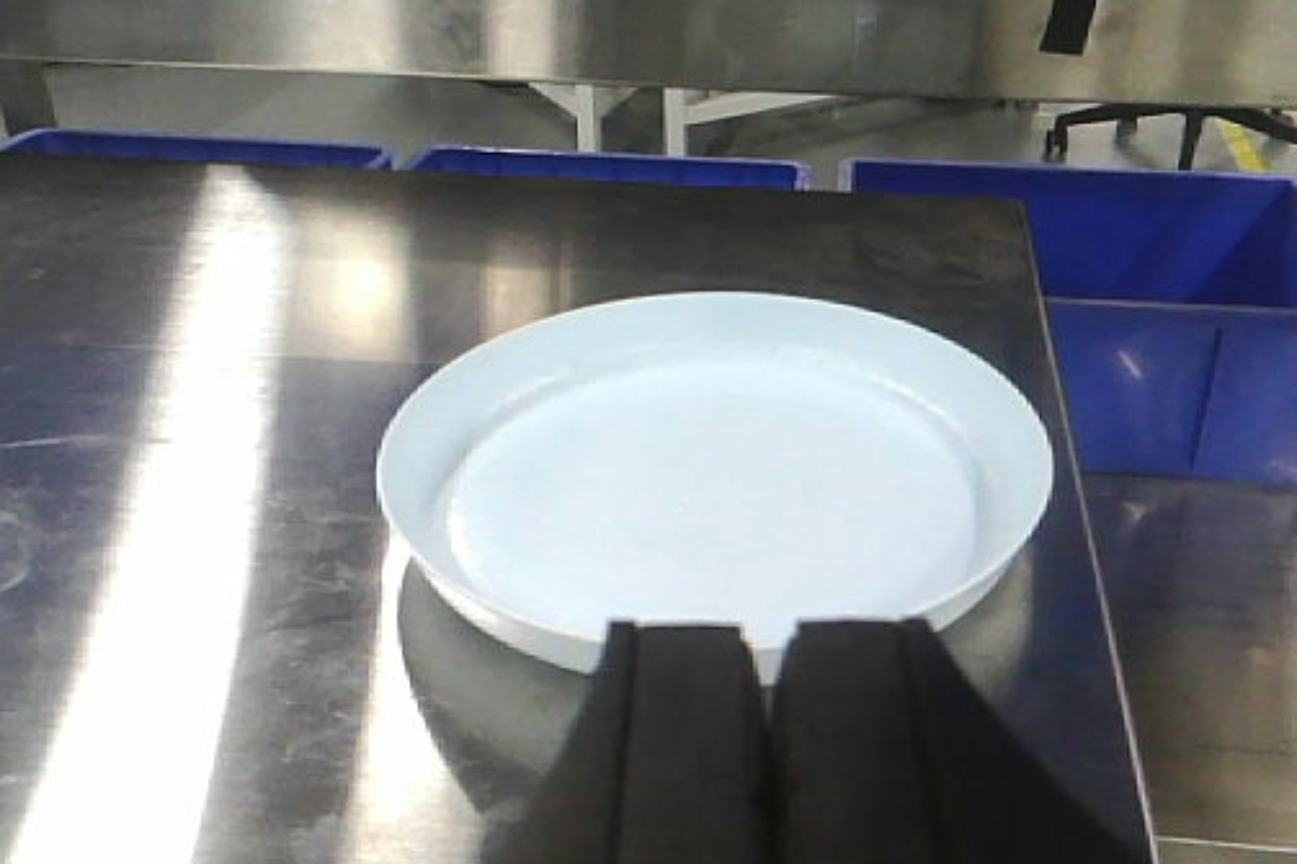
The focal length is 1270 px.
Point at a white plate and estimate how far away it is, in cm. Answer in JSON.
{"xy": [764, 465], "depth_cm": 38.2}
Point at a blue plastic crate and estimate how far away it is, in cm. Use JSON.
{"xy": [1220, 315], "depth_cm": 103.8}
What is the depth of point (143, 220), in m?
0.549
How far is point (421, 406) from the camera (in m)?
0.373
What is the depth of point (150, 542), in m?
0.350
